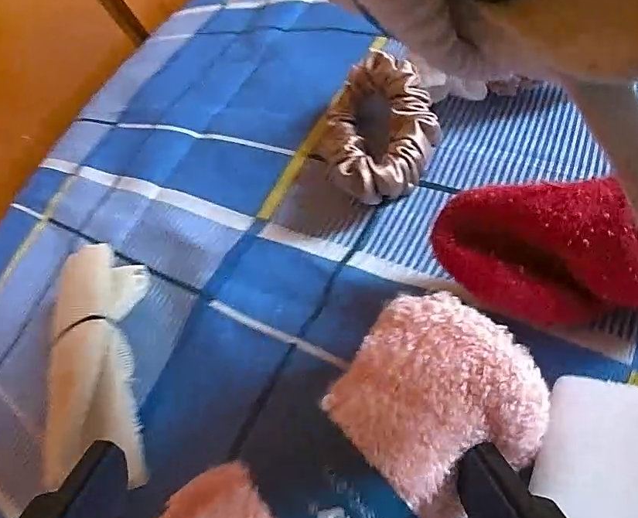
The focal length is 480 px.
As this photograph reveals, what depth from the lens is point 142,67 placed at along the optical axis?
329 mm

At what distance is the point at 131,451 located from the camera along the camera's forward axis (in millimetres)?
158

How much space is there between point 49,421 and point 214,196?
126 mm

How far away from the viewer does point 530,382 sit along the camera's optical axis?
10.5cm

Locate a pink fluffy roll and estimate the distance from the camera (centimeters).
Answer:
(348, 469), 10.1 centimeters

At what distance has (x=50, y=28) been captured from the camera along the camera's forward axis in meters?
0.307

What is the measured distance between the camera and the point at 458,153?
187 mm

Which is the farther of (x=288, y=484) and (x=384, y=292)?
(x=384, y=292)

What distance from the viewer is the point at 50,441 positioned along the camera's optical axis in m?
0.155

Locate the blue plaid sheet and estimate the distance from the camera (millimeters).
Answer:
(216, 144), 240 millimeters

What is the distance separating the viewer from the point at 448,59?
8.6 centimetres

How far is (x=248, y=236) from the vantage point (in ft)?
0.655

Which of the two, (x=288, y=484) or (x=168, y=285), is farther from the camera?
(x=168, y=285)

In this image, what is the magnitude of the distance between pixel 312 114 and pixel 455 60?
5.91 inches

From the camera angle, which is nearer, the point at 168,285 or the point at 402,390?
the point at 402,390

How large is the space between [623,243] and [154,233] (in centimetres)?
19.7

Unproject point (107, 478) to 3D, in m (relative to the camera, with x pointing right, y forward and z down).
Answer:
(-0.047, 0.090, 0.048)

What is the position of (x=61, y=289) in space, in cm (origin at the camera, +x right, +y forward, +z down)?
(-11.3, 18.8, 1.1)

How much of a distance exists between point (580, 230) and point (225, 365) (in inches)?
5.06
